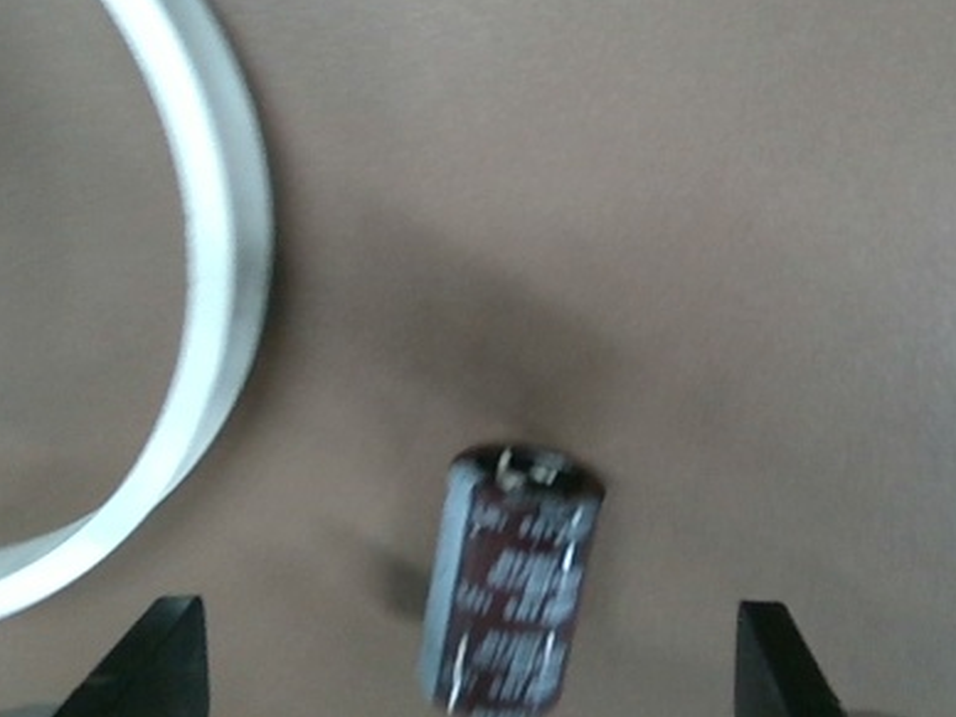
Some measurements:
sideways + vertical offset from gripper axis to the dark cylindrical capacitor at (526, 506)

0.4 in right, then 0.9 in up

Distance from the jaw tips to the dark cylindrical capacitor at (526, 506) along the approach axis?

Roughly 0.5 in

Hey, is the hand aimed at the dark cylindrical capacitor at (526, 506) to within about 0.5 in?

No

